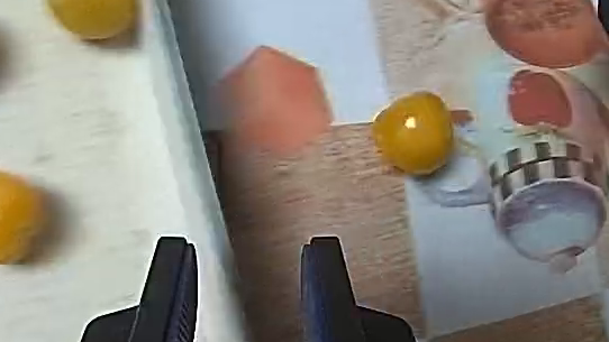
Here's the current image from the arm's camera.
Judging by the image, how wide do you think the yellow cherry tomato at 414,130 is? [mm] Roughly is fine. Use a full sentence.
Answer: A grasp on the yellow cherry tomato at 414,130 requires a jaw opening of about 22 mm.
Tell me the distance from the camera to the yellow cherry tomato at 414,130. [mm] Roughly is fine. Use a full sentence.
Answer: From the viewpoint of this photo, the yellow cherry tomato at 414,130 is 181 mm away.
